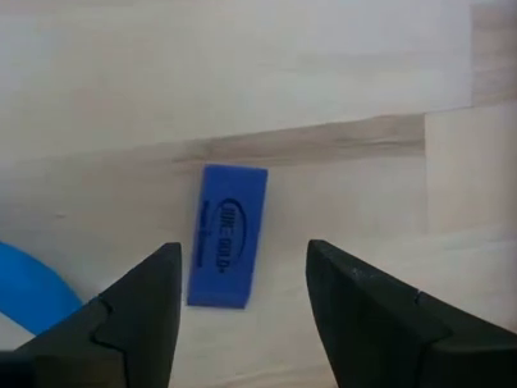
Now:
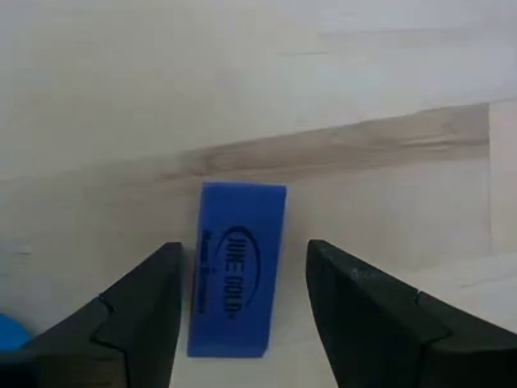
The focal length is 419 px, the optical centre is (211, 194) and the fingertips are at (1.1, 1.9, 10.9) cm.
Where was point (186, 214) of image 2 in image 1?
[189, 189]
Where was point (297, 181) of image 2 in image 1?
[276, 166]
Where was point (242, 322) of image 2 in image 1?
[230, 276]
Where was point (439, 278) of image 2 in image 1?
[384, 249]
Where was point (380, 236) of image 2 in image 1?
[339, 212]
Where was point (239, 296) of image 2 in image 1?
[229, 254]
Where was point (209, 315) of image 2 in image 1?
[205, 269]
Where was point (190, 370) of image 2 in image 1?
[187, 317]
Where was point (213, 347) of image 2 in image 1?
[207, 297]
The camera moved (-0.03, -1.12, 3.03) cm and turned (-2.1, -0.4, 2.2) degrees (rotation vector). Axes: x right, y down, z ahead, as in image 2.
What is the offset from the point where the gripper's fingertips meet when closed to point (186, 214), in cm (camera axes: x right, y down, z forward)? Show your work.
In image 1: (189, 189)
Lens distortion: small
Without the rotation = (189, 189) rotated by (2.1, 0.4, -2.2) degrees = (191, 174)
Shift in y = 174 - 214 = -40 px
Pixels from centre = 174 - 194 = -20 px
Depth = (focal length * move down - pixels from centre * move ahead) / shift = (419 * (-1.12) - (-20) * 3.03) / (-40) = (-469.28 - (-60.6)) / (-40) = -408.68 / (-40) = 10.2 cm
Right of the camera = (x - centre x) * depth / focal length = (186 - 211) * 10.2 / 419 = -0.6 cm
Down from the camera = (y - centre y) * depth / focal length = (214 - 194) * 10.2 / 419 = 0.5 cm
Offset = (right, down, depth) - fingertips = (-0.6, 0.5, 10.2) - (1.1, 1.9, 10.9) = (-1.7, -1.4, -0.7) cm
Between the fingers? maybe
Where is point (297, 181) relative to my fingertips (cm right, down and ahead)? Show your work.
In image 1: (276, 166)
Lens distortion: small
Without the rotation = (276, 166) rotated by (2.1, 0.4, -2.2) degrees = (278, 148)
Shift in y = 148 - 181 = -33 px
Pixels from centre = 148 - 194 = -46 px
Depth = (focal length * move down - pixels from centre * move ahead) / shift = (419 * (-1.12) - (-46) * 3.03) / (-33) = (-469.28 - (-139.38)) / (-33) = -329.9 / (-33) = 10.0 cm
Right of the camera = (x - centre x) * depth / focal length = (297 - 211) * 10.0 / 419 = 2.1 cm
Down from the camera = (y - centre y) * depth / focal length = (181 - 194) * 10.0 / 419 = -0.3 cm
Offset = (right, down, depth) - fingertips = (2.1, -0.3, 10.0) - (1.1, 1.9, 10.9) = (1.0, -2.2, -0.9) cm
Between the fingers? no
